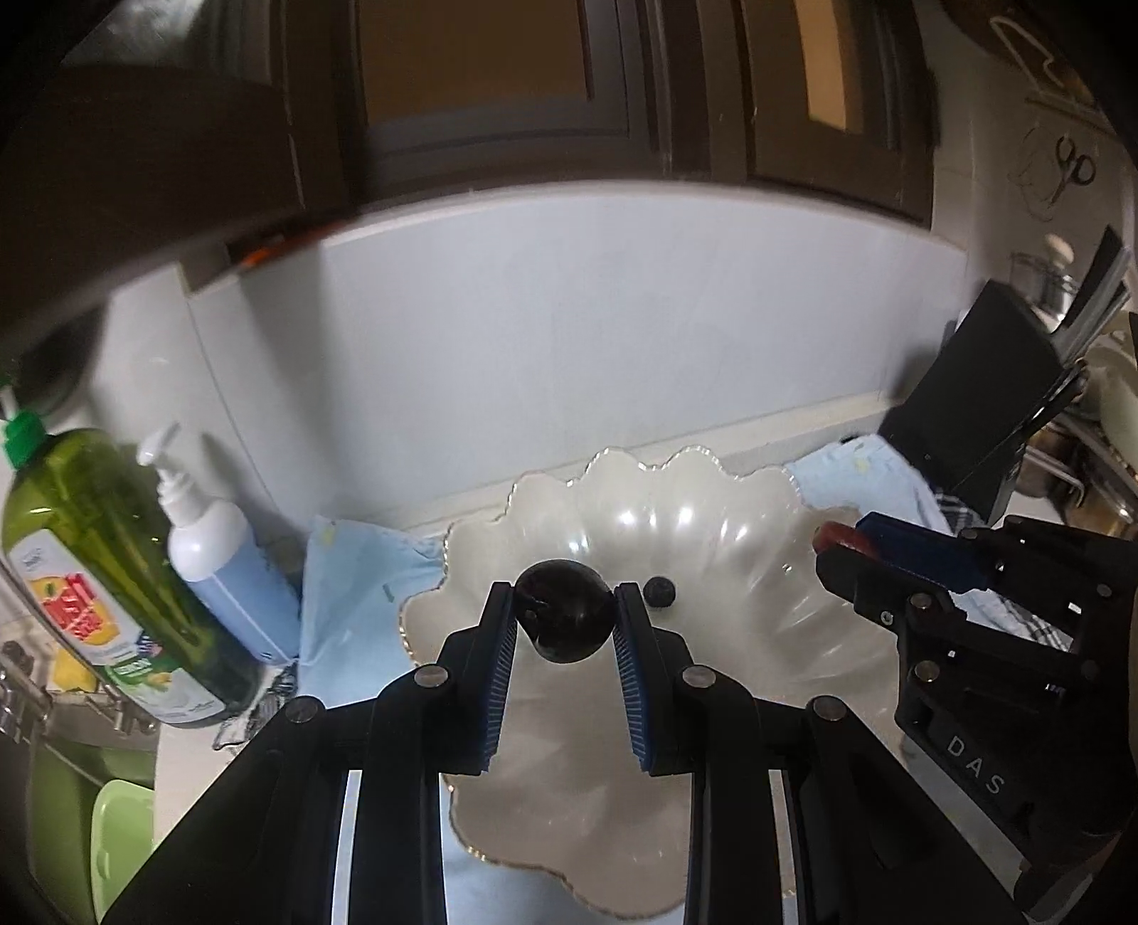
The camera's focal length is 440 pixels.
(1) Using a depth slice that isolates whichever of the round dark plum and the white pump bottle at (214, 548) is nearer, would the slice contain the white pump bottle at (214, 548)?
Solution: no
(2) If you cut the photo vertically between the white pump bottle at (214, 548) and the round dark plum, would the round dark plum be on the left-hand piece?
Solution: no
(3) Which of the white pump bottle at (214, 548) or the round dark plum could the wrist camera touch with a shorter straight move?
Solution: the round dark plum
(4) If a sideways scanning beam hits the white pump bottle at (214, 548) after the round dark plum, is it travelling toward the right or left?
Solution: left
